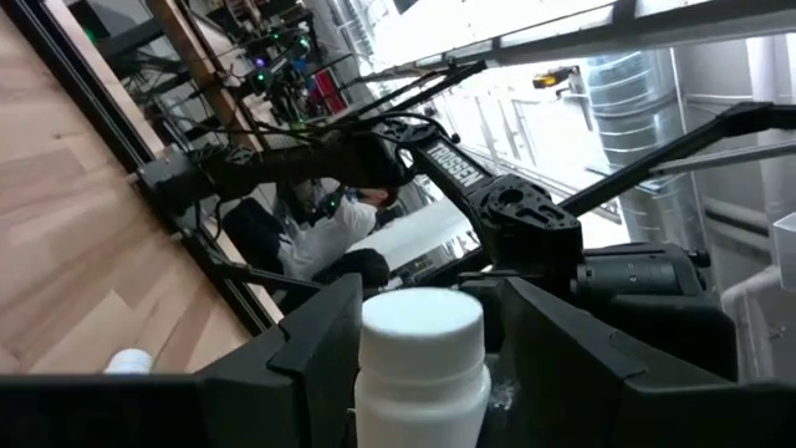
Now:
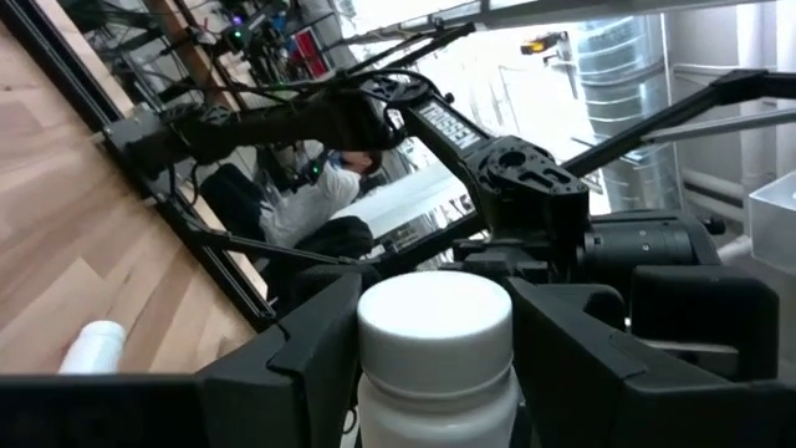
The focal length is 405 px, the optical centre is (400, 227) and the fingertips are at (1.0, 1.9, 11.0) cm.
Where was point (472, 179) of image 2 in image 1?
[474, 216]
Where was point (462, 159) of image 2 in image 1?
[465, 197]
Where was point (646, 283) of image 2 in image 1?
[620, 313]
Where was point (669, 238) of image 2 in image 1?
[655, 270]
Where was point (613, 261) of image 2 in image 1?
[605, 293]
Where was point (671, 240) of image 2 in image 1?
[656, 272]
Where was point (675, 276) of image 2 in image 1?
[647, 304]
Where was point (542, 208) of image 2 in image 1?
[539, 242]
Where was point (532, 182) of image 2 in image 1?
[529, 218]
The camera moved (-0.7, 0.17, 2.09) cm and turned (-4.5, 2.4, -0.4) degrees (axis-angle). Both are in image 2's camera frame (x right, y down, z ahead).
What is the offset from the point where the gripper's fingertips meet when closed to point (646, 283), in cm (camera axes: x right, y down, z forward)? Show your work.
Match in image 1: (620, 313)
Lens distortion: small
Corrected for the turn = (620, 313) rotated by (4.5, -2.4, 0.4) degrees = (595, 280)
Shift in x = 595 − 646 = -51 px
Pixels from centre = 595 − 400 = 195 px
Depth = (focal length × move right − pixels from centre × move ahead) ÷ shift = (405 × (-0.7) − 195 × 2.09) ÷ (-51) = (-283.5 − 407.55) ÷ (-51) = -691.05 ÷ (-51) = 13.5 cm
Right of the camera = (x − centre x) × depth ÷ focal length = (646 − 400) × 13.5 ÷ 405 = 8.2 cm
Down from the camera = (y − centre y) × depth ÷ focal length = (283 − 227) × 13.5 ÷ 405 = 1.9 cm
From the fingertips = (right, down, depth) − fingertips = (8.2, 1.9, 13.5) − (1.0, 1.9, 11.0) = (7.2, 0.0, 2.5) cm
Between the fingers? no
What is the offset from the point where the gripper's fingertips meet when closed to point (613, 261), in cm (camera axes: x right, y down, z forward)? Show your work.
Match in image 1: (605, 293)
Lens distortion: small
Corrected for the turn = (605, 293) rotated by (4.5, -2.4, 0.4) degrees = (582, 261)
Shift in x = 582 − 613 = -31 px
Pixels from centre = 582 − 400 = 182 px
Depth = (focal length × move right − pixels from centre × move ahead) ÷ shift = (405 × (-0.7) − 182 × 2.09) ÷ (-31) = (-283.5 − 380.38) ÷ (-31) = -663.88 ÷ (-31) = 21.4 cm
Right of the camera = (x − centre x) × depth ÷ focal length = (613 − 400) × 21.4 ÷ 405 = 11.3 cm
Down from the camera = (y − centre y) × depth ÷ focal length = (261 − 227) × 21.4 ÷ 405 = 1.8 cm
From the fingertips = (right, down, depth) − fingertips = (11.3, 1.8, 21.4) − (1.0, 1.9, 11.0) = (10.3, -0.1, 10.4) cm
Between the fingers? no
